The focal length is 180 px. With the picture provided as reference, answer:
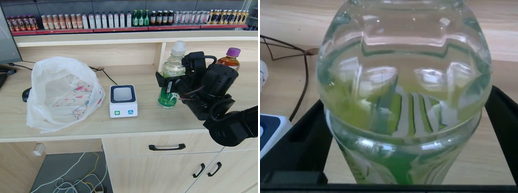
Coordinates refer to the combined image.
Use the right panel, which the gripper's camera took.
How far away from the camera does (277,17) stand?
0.503m

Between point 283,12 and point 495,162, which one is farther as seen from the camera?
point 283,12

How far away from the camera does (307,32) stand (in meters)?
0.513

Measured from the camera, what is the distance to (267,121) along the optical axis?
0.190m

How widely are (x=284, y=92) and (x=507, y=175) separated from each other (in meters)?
0.387

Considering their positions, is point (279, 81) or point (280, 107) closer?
point (280, 107)

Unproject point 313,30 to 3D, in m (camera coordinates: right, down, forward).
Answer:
(-0.208, -0.183, 0.503)

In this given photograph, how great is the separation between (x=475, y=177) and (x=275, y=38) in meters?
0.613

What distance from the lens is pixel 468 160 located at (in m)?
0.218

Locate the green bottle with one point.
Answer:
[404, 107]

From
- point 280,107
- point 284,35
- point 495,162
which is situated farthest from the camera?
point 284,35

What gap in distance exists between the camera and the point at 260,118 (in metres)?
0.193

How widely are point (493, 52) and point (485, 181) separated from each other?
320mm

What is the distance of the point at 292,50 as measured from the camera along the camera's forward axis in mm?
509

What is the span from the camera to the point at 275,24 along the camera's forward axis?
519mm

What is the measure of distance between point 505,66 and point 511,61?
0.032m

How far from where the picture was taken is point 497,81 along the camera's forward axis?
34.6 cm

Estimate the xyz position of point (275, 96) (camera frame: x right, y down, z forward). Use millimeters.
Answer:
(-210, 0, 343)
